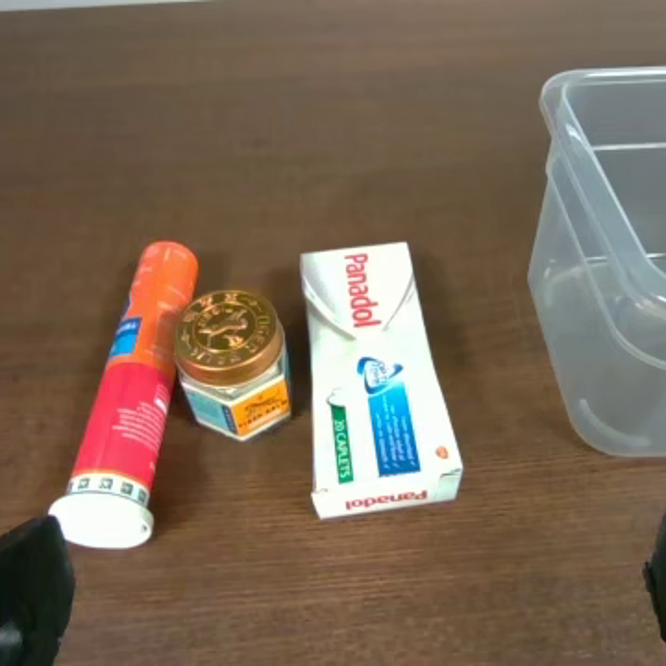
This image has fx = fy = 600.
Q1. What is the length of the gold-lidded jar at its widest or tallest, whichever is longer?
(a) 4.3 cm
(b) 6.0 cm
A1. b

Q2. Tell me how wide the gold-lidded jar is.
(a) 8.5 cm
(b) 41.0 cm
(c) 18.7 cm
(d) 3.9 cm
A2. d

Q3. Tell me how far into the scene the gold-lidded jar sits, measured from the camera.
(a) 5.9 cm
(b) 3.1 cm
(c) 22.1 cm
(d) 11.4 cm
A3. c

